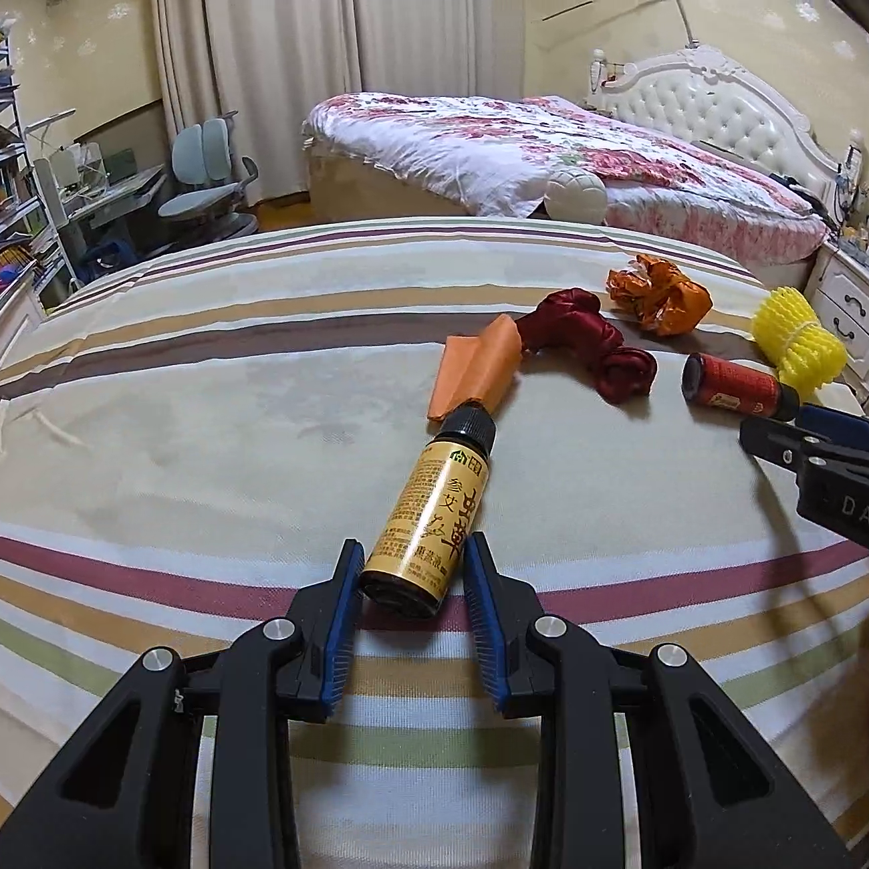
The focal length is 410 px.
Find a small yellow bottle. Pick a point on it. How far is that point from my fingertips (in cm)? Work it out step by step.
Where the fingertips would meet: at (412, 556), depth ≈ 13.1 cm
Small yellow bottle: at (408, 568), depth ≈ 10.0 cm
Forward = object depth - fingertip depth = 10.0 - 13.1 = -3.1 cm
Right of the fingertips ≈ -0.1 cm
Down from the fingertips ≈ -0.5 cm
Distance = √(forward² + right² + down²) = √((-3.1)² + (-0.1)² + (-0.5)²) = 3.1 cm
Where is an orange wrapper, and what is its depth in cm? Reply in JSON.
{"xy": [658, 294], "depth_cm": 18.6}
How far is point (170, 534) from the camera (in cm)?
13.3
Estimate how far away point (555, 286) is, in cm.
23.1
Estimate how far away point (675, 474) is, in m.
0.140
